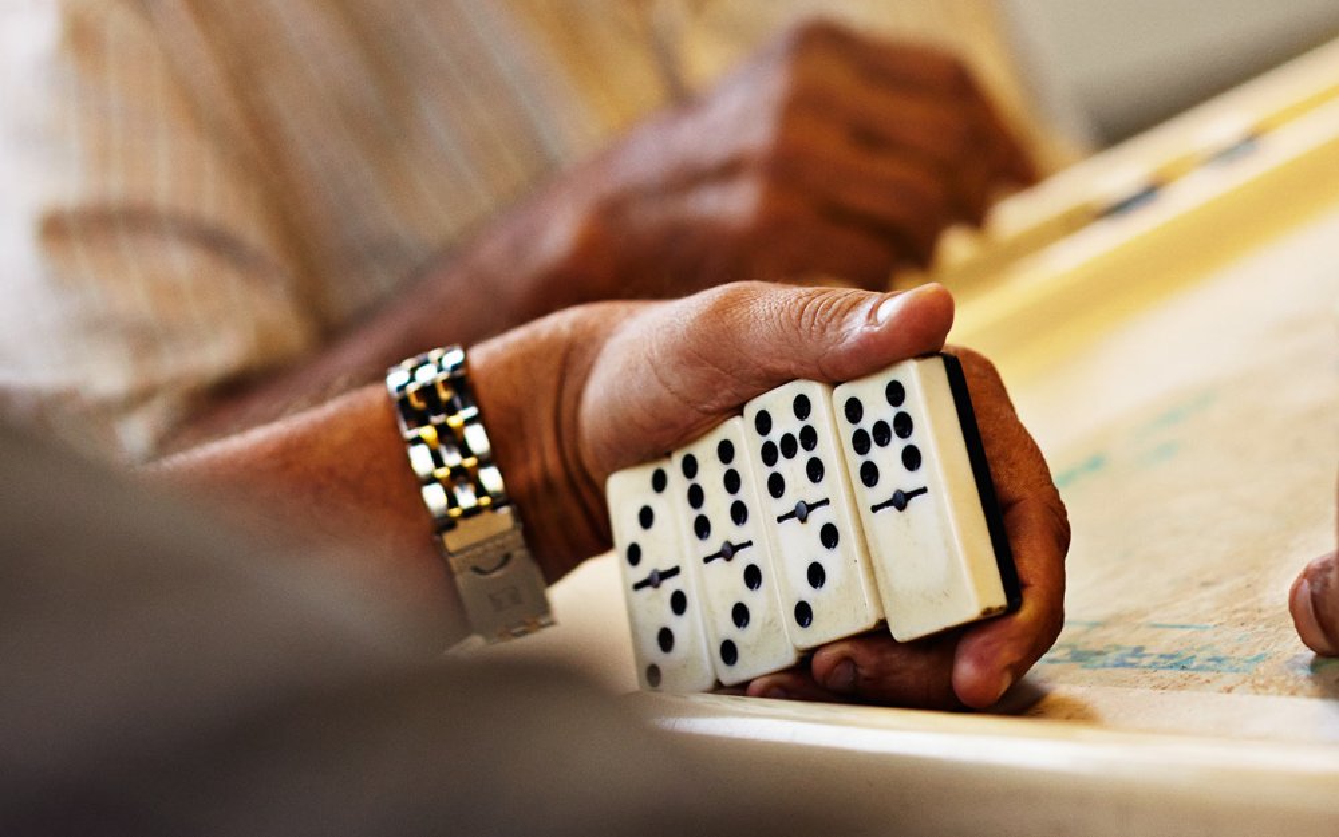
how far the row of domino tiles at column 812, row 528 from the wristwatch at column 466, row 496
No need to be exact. 13cm
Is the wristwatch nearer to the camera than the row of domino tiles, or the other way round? the row of domino tiles
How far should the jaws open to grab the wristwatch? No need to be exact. 2cm
